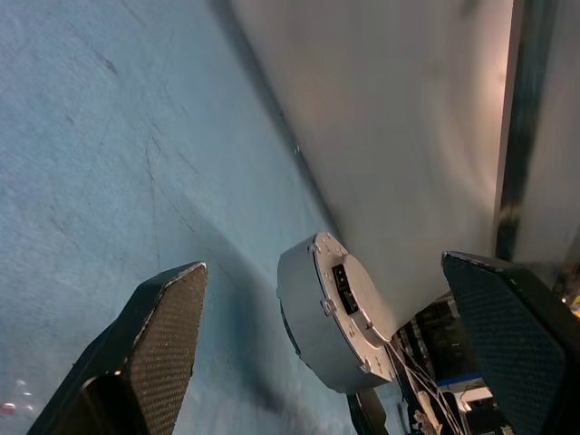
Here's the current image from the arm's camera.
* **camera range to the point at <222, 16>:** 0.418 metres
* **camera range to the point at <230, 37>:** 0.426 metres
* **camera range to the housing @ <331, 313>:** 0.171 metres
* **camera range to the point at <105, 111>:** 0.155 metres
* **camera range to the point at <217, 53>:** 0.360 metres
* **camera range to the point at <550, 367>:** 0.061 metres
